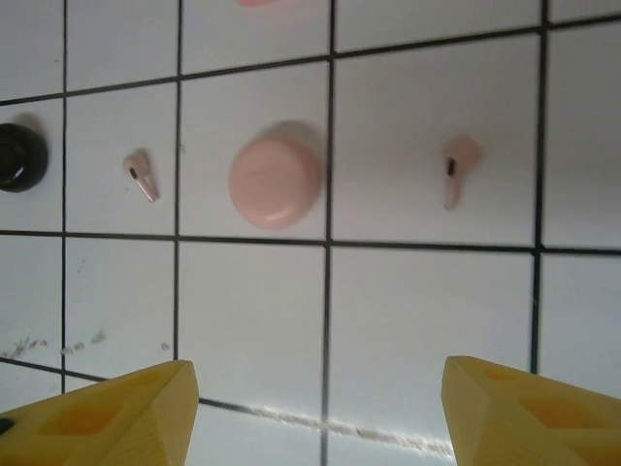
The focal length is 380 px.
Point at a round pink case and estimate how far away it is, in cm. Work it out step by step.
Location: (277, 181)
Edge pixels: (248, 220), (300, 143)
Size in the image = sqrt((300 - 248)^2 + (220 - 143)^2) = 93 px
Physical size: about 4.9 cm
Distance = focal length * physical size / size in the image = 380 * 4.9 / 93 = 20.0 cm
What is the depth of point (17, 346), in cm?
29.2
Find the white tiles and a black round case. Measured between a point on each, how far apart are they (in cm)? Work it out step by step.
White tiles: at (427, 311), depth: about 19.0 cm
Black round case: at (19, 158), depth: about 26.5 cm
Difference across the image: about 27.7 cm
Depth difference = 26.5 - 19.0 = 7.5 cm
Total distance = sqrt(difference across the image^2 + depth difference^2) = sqrt(27.7^2 + 7.5^2) = 28.7 cm
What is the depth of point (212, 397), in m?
0.233
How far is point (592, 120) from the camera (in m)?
0.165
